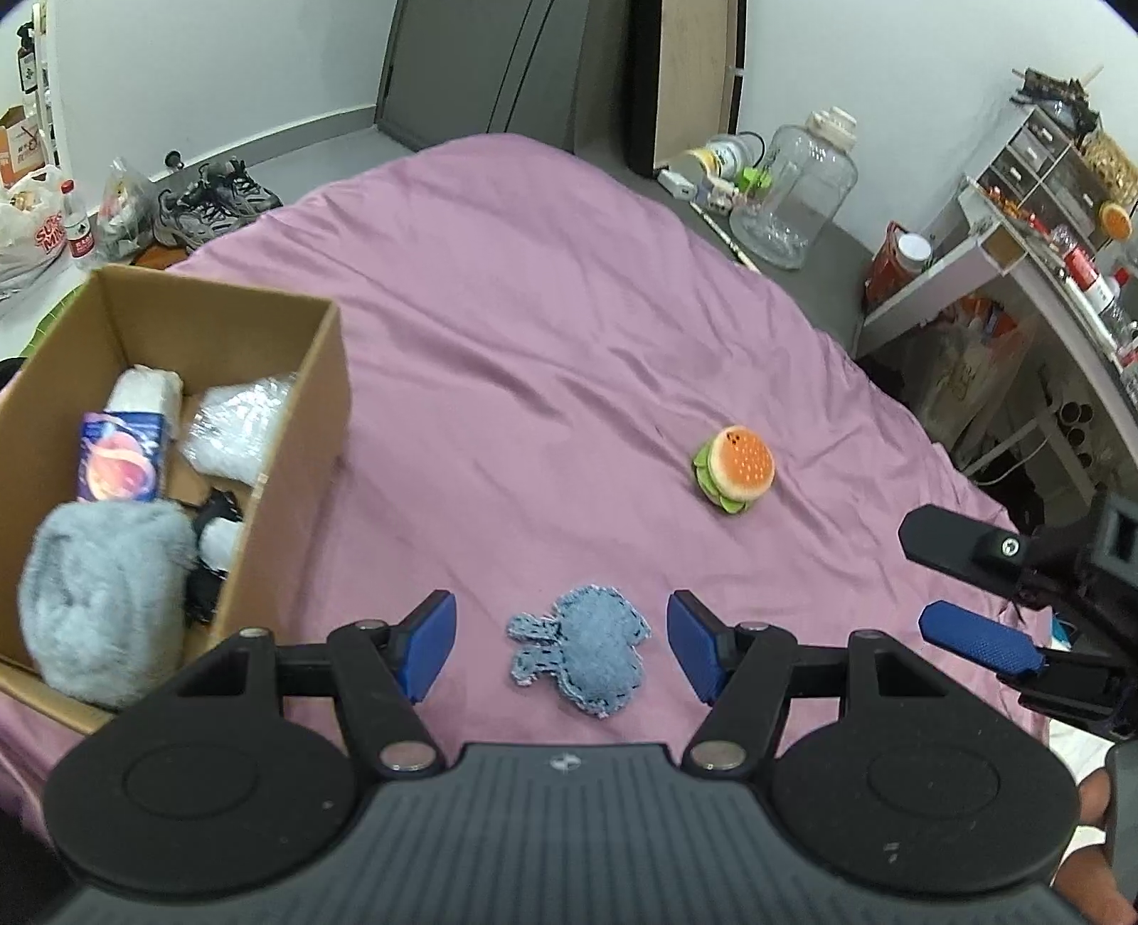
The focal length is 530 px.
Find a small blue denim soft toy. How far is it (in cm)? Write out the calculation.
Location: (580, 648)
Edge pixels: (514, 615), (642, 668)
Apparent size = √((642 − 514)² + (668 − 615)²) = 139 px
Real size ≈ 7.0 cm
Distance = focal length × real size / apparent size = 530 × 7.0 / 139 = 26.7 cm
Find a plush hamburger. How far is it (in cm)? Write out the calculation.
Location: (734, 469)
Edge pixels: (708, 440), (760, 497)
Apparent size = √((760 − 708)² + (497 − 440)²) = 77 px
Real size ≈ 5.1 cm
Distance = focal length × real size / apparent size = 530 × 5.1 / 77 = 35.1 cm
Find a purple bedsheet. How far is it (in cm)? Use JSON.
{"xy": [540, 341], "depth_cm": 36.2}
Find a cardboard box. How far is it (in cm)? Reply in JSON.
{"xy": [312, 426], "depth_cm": 20.9}
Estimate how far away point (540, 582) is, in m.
0.27
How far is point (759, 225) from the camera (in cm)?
59.9
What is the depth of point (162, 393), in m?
0.23
